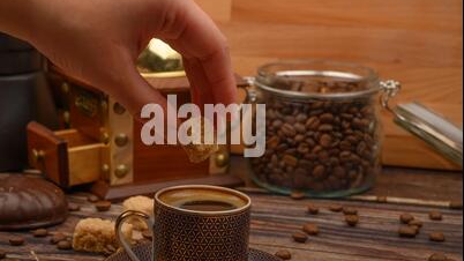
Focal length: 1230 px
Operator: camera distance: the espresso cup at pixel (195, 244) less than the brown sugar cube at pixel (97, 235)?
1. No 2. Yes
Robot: 2
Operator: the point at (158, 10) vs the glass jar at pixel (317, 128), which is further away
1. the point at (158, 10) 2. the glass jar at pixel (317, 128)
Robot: 2
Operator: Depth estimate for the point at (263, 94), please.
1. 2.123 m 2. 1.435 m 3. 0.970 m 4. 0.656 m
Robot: 3
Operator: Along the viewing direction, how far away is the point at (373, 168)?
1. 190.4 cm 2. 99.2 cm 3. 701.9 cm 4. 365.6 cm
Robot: 2
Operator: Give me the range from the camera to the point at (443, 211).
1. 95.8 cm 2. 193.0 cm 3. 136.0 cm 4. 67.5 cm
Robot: 1
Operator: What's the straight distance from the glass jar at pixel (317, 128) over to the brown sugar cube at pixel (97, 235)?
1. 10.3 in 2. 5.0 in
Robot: 1
